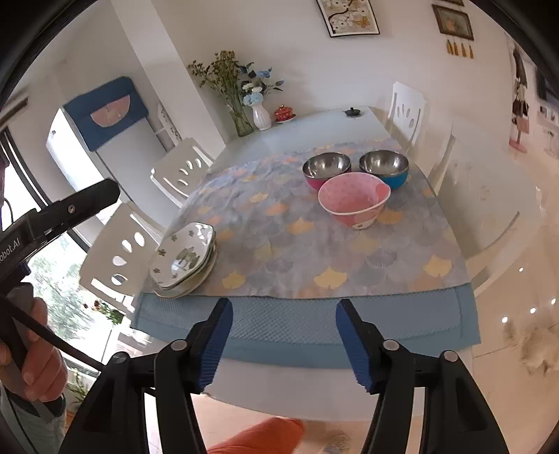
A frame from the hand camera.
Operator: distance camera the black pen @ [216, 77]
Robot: This photo doesn't show any black pen.
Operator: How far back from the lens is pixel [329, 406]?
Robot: 0.232 meters.
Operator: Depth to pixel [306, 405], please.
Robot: 0.242 meters.
